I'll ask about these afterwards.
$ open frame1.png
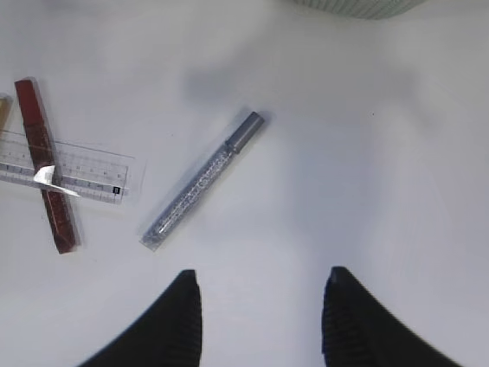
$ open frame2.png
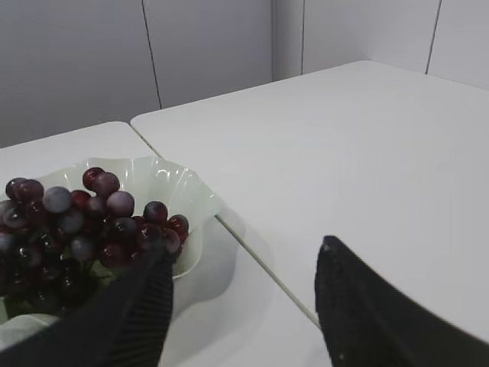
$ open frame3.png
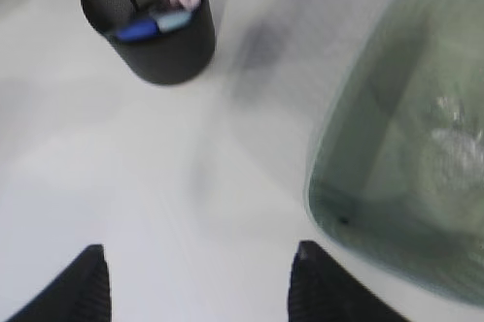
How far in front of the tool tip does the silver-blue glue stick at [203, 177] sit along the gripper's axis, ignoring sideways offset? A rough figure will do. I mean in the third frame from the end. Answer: About 8 in.
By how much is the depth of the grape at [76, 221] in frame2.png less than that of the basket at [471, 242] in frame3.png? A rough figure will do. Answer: 3 in.
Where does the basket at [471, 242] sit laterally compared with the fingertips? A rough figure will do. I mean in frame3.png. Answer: Right: 8 in.
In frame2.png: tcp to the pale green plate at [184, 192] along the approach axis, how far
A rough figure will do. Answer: About 9 in.
